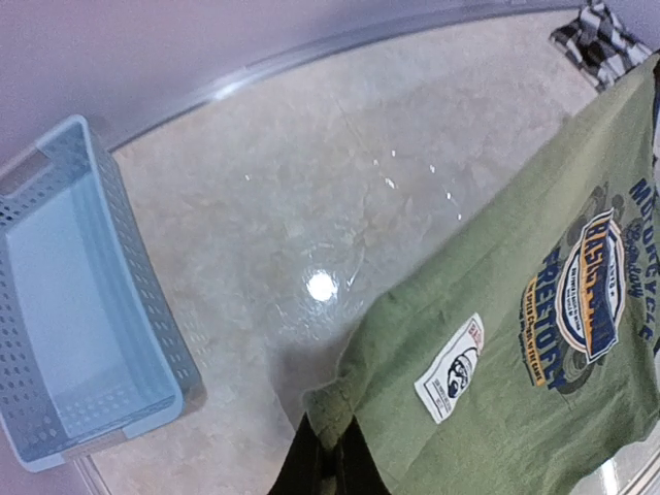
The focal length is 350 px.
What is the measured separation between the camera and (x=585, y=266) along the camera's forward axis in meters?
0.332

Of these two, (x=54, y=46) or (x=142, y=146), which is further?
(x=142, y=146)

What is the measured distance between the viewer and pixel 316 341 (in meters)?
0.319

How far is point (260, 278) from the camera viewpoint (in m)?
0.330

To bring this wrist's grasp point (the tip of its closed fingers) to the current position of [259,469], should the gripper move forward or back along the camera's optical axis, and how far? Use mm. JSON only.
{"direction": "back", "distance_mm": 31}

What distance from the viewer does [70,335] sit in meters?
0.301

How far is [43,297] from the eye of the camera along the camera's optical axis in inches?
12.07

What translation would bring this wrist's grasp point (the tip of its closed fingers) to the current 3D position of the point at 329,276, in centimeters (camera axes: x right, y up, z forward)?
(0.2, 2.0, 24.1)

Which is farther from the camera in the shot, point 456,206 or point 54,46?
point 456,206

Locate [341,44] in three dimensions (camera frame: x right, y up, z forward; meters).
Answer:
(0.018, 0.251, 0.400)

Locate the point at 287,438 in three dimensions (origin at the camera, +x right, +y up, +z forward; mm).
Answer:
(-38, -184, 292)

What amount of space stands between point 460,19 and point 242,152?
1.249ft

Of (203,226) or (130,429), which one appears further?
(203,226)

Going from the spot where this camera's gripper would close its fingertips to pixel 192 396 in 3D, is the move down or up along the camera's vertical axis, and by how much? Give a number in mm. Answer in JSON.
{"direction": "down", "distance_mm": 97}

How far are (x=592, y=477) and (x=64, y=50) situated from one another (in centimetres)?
76.1

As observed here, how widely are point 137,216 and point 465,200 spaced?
0.353 metres

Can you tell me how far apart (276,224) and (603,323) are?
39.3 centimetres

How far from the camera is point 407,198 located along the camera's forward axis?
0.355 m

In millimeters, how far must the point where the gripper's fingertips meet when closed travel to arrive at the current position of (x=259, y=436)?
251

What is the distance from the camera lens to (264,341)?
1.039 feet

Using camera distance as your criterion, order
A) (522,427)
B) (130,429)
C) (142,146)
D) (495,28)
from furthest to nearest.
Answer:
1. (495,28)
2. (142,146)
3. (522,427)
4. (130,429)

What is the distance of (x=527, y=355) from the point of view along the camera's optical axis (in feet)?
1.029

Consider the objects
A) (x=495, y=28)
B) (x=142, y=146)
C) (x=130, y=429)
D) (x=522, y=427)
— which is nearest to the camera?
(x=130, y=429)

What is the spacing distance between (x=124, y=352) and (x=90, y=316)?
0.056m

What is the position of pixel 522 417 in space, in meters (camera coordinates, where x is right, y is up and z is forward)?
(0.203, -0.182, 0.296)

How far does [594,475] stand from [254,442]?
0.429 m

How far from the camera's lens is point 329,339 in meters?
0.320
